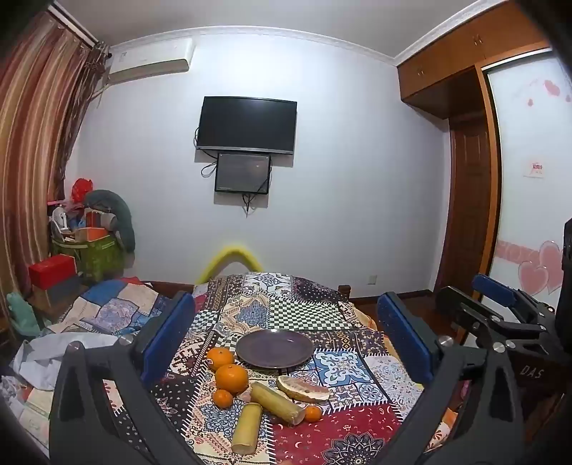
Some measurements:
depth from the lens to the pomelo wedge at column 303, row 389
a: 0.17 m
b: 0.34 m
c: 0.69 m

b

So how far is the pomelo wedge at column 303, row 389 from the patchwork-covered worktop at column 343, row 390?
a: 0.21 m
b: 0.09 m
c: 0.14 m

b

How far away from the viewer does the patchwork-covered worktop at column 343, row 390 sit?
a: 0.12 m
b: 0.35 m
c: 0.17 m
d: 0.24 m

b

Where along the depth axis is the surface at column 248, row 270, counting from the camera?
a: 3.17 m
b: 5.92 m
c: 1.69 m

c

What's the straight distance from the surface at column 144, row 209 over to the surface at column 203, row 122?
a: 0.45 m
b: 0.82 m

b

